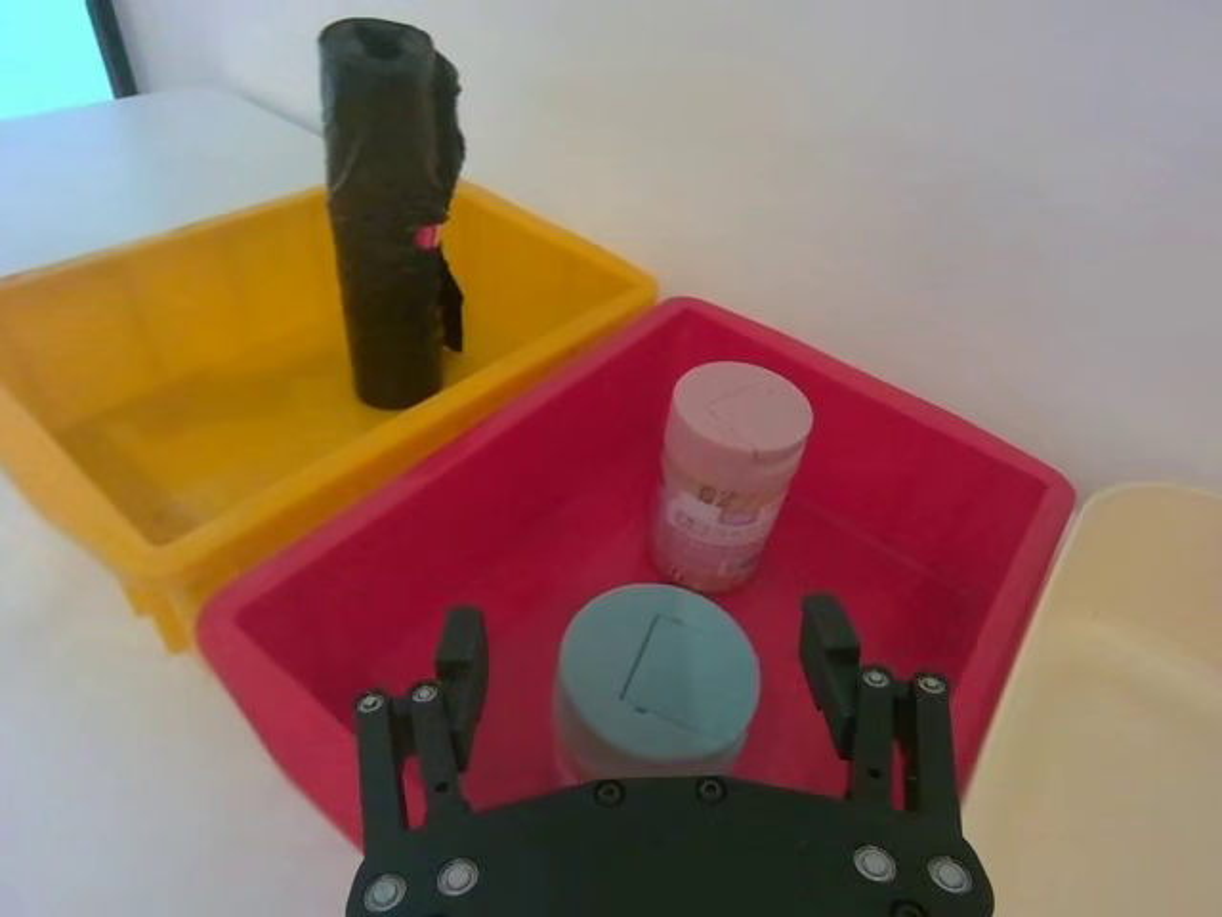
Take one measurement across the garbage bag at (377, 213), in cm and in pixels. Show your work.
Actual span ≈ 4.5 cm
Opposite edges: (331, 216), (447, 209)
Apparent span = √((447 − 331)² + (216 − 209)²) = 116 px
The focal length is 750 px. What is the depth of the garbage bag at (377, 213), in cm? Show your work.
Depth = focal length × actual span ÷ apparent span = 750 × 4.5 ÷ 116 = 29.1 cm
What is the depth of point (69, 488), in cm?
21.8
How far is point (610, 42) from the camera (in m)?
0.402
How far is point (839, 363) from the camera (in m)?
0.308
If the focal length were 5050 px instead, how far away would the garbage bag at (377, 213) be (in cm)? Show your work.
Depth = focal length × actual span ÷ apparent span = 5050 × 4.5 ÷ 116 = 195.9 cm
